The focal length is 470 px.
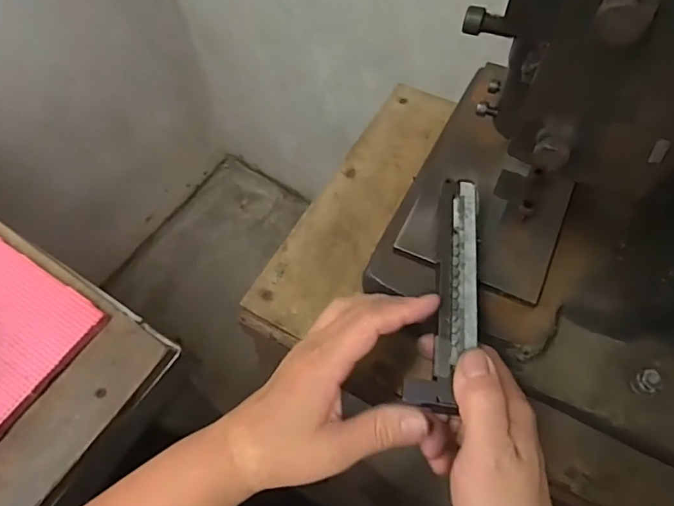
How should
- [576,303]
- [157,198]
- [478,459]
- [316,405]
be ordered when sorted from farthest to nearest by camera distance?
[157,198] → [576,303] → [316,405] → [478,459]

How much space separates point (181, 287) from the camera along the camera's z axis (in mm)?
1209

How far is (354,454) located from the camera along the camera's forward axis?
0.26 meters

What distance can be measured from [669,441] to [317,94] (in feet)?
2.88

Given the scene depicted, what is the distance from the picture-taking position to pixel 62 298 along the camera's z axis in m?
0.40

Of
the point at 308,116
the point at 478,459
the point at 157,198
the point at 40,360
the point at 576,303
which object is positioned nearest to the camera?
the point at 478,459

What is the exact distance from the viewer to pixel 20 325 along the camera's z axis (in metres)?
0.39

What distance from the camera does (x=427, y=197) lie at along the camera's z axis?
34.9 cm

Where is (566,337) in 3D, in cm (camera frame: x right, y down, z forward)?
(16.5, 6.0, 34.1)

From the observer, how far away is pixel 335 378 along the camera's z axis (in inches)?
10.22

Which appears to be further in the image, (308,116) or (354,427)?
(308,116)

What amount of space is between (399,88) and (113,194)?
0.86m

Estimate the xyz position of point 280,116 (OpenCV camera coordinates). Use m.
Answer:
(-0.141, -0.340, 1.173)

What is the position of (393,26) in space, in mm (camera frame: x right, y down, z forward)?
(90, -357, 743)

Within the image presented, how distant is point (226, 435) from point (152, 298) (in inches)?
38.89

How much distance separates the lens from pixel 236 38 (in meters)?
1.00

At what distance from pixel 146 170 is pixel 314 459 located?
42.25 inches

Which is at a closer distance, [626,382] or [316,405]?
[316,405]

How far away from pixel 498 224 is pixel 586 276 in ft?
0.23

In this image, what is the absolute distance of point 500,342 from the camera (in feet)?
1.03

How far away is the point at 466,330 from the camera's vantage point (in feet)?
0.89

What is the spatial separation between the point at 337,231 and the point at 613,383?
9.55 inches

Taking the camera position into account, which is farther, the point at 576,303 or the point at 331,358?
the point at 576,303
